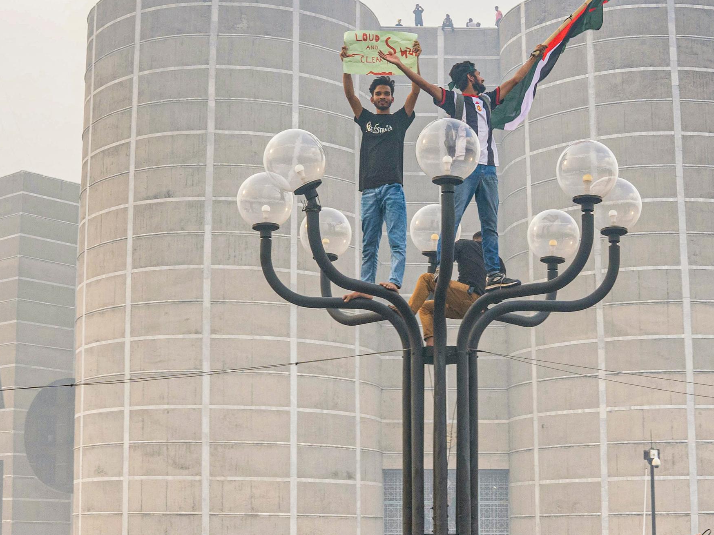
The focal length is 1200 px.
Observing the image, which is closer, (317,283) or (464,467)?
(464,467)

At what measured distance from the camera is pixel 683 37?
130 feet

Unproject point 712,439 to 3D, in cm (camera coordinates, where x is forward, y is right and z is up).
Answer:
(3729, 1120, -543)

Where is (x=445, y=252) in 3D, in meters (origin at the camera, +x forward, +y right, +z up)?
(8.11, 0.60, 0.10)

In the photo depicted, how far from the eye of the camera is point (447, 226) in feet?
26.7

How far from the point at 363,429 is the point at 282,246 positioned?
695 cm

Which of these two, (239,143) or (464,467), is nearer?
(464,467)

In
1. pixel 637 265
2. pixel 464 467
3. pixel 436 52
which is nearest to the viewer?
pixel 464 467

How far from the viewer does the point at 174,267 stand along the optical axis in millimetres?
39253

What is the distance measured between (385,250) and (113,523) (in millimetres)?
17649

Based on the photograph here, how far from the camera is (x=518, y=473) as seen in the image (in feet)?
136

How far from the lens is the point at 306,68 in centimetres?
4117

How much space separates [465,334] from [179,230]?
3150 cm

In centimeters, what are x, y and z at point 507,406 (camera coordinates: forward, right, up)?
(4275, 541, -498)

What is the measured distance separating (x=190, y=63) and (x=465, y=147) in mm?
33276

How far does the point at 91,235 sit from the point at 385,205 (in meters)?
33.6

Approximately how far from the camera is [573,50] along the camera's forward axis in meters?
40.1

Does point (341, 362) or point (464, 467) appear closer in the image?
point (464, 467)

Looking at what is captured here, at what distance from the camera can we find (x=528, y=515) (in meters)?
40.4

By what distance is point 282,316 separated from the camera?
39318 mm

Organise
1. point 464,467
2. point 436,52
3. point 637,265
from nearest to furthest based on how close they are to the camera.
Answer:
1. point 464,467
2. point 637,265
3. point 436,52

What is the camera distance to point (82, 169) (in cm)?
4301

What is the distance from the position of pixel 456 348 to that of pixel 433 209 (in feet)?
6.09
